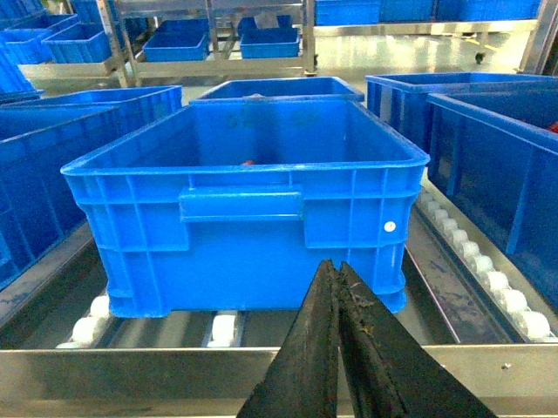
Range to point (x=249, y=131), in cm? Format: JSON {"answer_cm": 68.5}
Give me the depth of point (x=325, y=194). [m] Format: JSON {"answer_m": 0.292}
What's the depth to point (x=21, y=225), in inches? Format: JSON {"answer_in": 17.5}
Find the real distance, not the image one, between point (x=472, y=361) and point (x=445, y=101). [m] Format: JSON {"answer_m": 0.456}
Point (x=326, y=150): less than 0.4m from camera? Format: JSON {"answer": false}
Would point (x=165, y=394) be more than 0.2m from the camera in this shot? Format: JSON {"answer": true}
